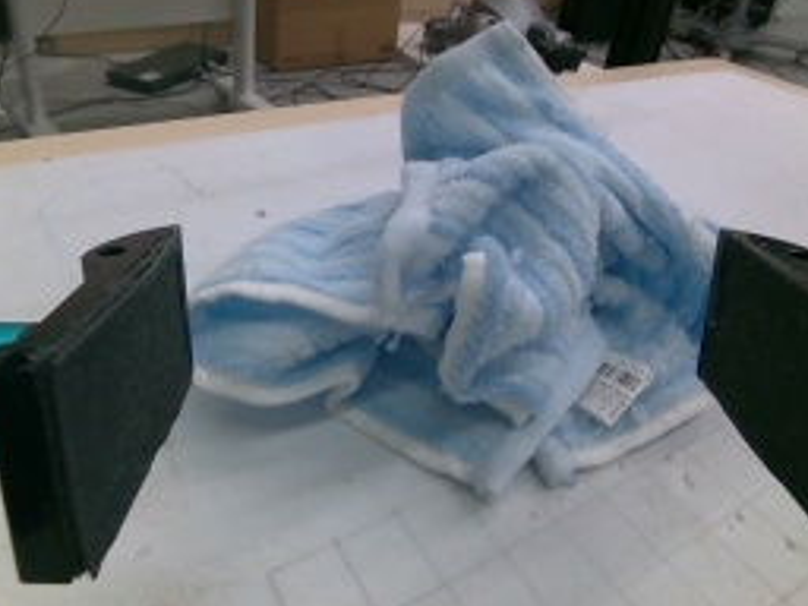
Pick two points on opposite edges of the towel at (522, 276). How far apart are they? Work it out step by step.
True size ≈ 12.9 cm
Edge pixels: (361, 431), (637, 167)
Size in pixels = √((637 - 361)² + (431 - 167)²) = 382 px
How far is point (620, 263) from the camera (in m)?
0.24
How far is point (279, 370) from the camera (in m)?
0.20
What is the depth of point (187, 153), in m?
0.38
